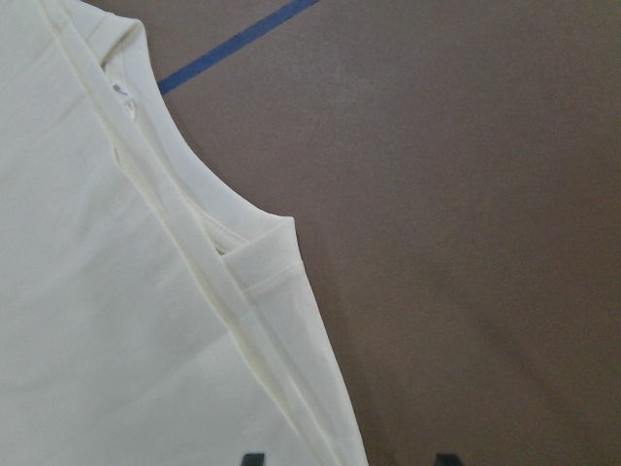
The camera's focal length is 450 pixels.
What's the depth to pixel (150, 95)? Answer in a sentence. The distance from the camera to pixel (150, 95) is 9.9 in.
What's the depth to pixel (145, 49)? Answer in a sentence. The distance from the camera to pixel (145, 49) is 10.4 in.
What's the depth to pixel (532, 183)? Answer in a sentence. The distance from the camera to pixel (532, 183) is 8.0 in.
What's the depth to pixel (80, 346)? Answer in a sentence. The distance from the camera to pixel (80, 346) is 8.4 in.
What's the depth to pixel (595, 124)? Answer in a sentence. The distance from the camera to pixel (595, 124) is 8.1 in.
